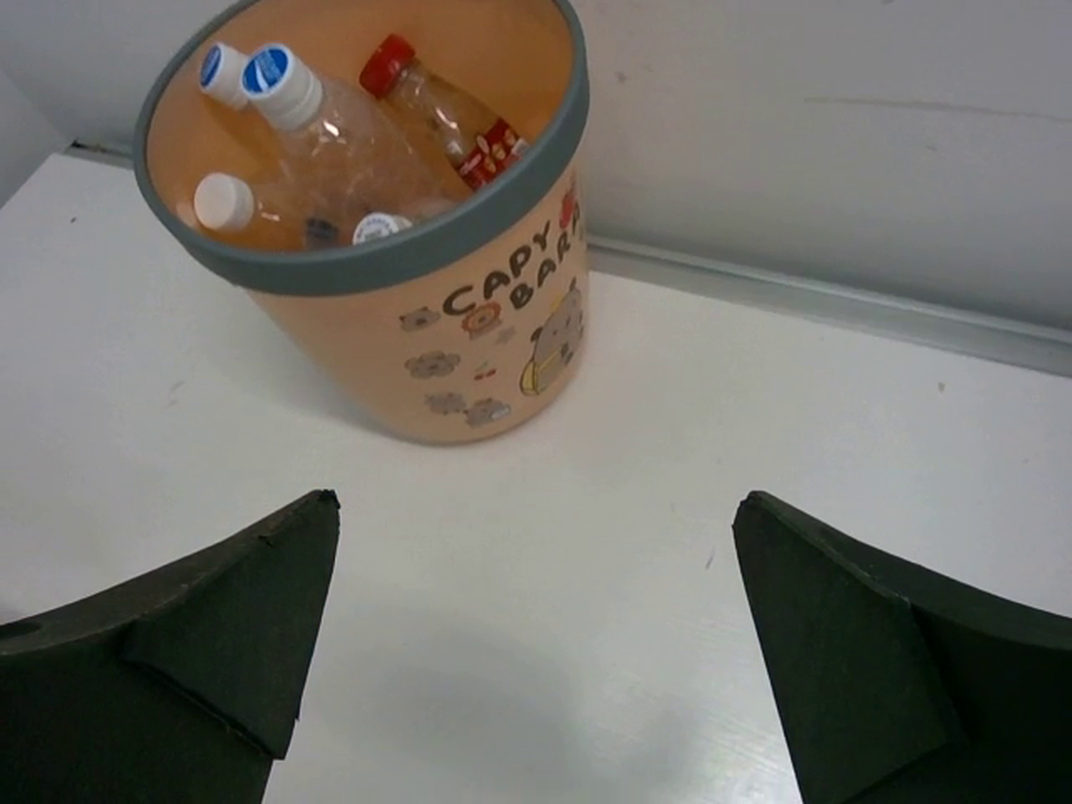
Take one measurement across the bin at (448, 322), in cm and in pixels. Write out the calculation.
Real size ≈ 22.2 cm
Opposite edges: (161, 221), (583, 221)
Apparent size = 583 − 161 = 422 px
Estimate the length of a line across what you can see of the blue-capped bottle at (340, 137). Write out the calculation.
Real size ≈ 5.7 cm
Opposite edges: (303, 181), (373, 100)
Apparent size = √((373 − 303)² + (181 − 100)²) = 107 px
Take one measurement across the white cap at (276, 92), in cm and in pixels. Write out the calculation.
Real size ≈ 3.0 cm
Opposite edges: (258, 109), (306, 65)
Apparent size = √((306 − 258)² + (109 − 65)²) = 65 px
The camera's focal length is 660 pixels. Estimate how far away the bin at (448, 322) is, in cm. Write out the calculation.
Distance = focal length × real size ÷ apparent size = 660 × 22.2 ÷ 422 = 34.7 cm
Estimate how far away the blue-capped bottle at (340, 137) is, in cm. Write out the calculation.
Distance = focal length × real size ÷ apparent size = 660 × 5.7 ÷ 107 = 35.2 cm
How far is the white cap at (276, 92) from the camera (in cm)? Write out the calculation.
Distance = focal length × real size ÷ apparent size = 660 × 3.0 ÷ 65 = 30.5 cm
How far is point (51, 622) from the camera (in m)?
0.078
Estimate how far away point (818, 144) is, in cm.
47.0
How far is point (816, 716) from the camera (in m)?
0.107
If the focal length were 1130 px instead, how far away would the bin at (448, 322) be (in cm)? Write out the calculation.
Distance = focal length × real size ÷ apparent size = 1130 × 22.2 ÷ 422 = 59.4 cm
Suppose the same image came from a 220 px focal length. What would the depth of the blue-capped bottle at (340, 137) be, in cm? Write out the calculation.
Distance = focal length × real size ÷ apparent size = 220 × 5.7 ÷ 107 = 11.7 cm
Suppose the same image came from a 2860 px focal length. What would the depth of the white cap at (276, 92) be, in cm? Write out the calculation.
Distance = focal length × real size ÷ apparent size = 2860 × 3.0 ÷ 65 = 132.0 cm
